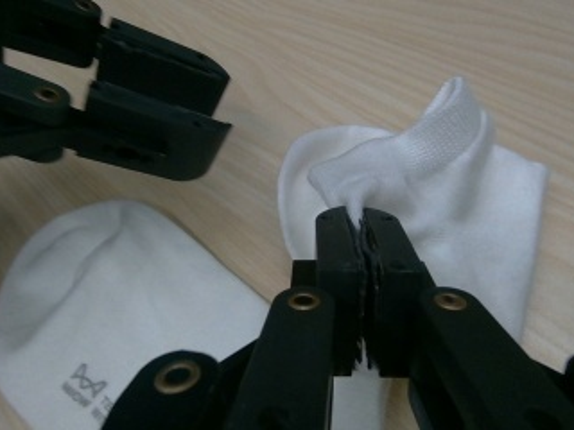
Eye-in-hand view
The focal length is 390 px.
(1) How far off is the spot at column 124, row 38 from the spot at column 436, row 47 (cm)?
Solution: I get 15.5 cm.
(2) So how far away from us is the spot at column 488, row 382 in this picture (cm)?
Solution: Looks like 4.8 cm.
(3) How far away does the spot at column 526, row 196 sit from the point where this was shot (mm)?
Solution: 123 mm, roughly.
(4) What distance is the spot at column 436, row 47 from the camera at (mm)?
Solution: 202 mm, roughly.
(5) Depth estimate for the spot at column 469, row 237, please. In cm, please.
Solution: The spot at column 469, row 237 sits about 10.6 cm away.
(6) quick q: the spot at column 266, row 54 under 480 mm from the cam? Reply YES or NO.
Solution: YES
